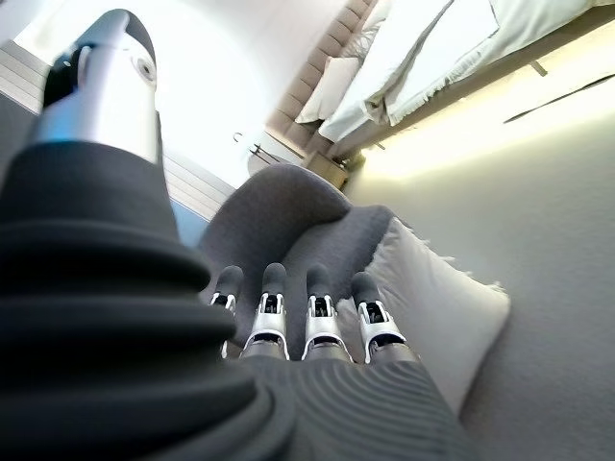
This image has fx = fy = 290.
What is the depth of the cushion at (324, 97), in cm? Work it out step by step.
True size ≈ 64.0 cm
Edges: (312, 121), (347, 57)
Size in pixels = √((347 - 312)² + (121 - 57)²) = 73 px
Distance = focal length × true size / size in pixels = 290 × 64.0 / 73 = 254.2 cm
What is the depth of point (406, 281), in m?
0.764
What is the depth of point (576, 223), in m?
0.812
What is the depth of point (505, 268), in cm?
89.9
